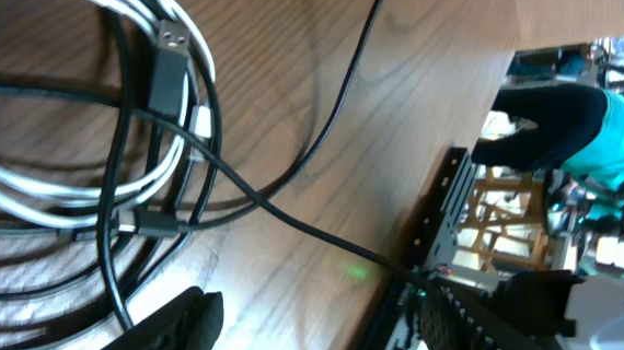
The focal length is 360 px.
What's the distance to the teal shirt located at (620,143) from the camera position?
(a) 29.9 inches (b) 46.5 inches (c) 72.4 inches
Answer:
b
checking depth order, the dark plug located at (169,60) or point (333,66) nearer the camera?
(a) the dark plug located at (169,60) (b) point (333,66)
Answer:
a
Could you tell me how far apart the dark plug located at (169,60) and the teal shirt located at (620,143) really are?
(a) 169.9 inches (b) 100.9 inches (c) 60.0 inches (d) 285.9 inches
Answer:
c
